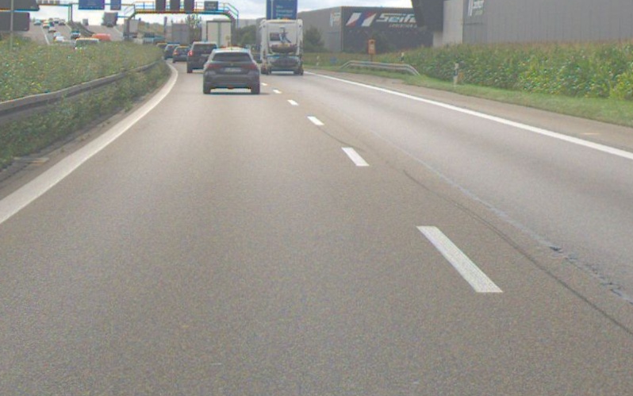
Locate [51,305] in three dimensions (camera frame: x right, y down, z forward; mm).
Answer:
(-1547, 628, 15929)

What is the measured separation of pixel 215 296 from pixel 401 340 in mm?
2573

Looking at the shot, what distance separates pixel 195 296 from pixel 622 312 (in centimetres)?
261

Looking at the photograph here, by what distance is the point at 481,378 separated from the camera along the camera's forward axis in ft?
41.5

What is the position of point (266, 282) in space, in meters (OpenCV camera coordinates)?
(-0.32, 0.54, 17.48)

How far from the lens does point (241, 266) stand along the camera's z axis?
18.8 meters

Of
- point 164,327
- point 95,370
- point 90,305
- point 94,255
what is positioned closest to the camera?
point 95,370

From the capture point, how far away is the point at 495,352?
1368 centimetres

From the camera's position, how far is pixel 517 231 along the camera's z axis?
73.6 feet

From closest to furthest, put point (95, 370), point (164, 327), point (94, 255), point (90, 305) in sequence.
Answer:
point (95, 370) → point (164, 327) → point (90, 305) → point (94, 255)

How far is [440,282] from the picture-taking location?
17.6 m

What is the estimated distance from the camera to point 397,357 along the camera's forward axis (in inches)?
530

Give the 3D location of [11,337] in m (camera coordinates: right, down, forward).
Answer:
(-1.59, 0.72, 14.21)

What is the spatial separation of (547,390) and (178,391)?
5.43 feet

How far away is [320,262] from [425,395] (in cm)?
720

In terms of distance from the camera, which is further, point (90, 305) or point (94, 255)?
point (94, 255)

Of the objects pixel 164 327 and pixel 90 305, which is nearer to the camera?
pixel 164 327

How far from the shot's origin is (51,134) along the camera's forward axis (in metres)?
36.9

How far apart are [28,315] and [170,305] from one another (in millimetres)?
1101

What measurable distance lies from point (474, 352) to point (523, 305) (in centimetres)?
261

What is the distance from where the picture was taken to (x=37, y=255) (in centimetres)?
1954

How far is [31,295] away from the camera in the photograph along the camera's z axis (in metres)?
16.6
